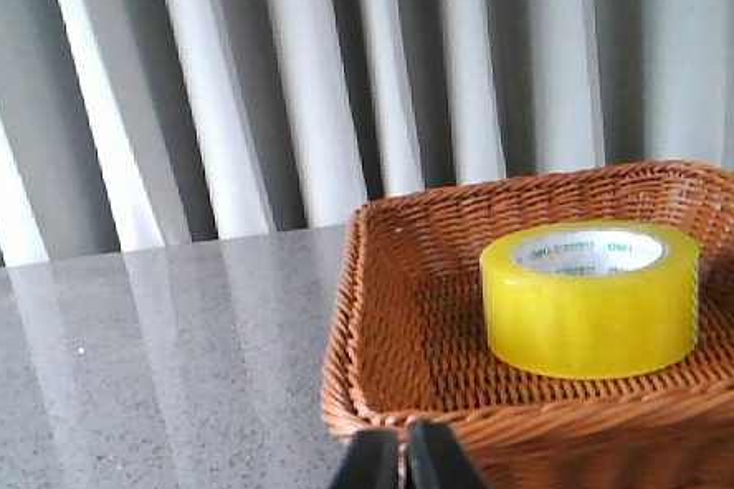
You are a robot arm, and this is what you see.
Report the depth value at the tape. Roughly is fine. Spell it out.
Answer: Thirty-eight centimetres.
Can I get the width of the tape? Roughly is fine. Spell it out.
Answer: Eleven centimetres.
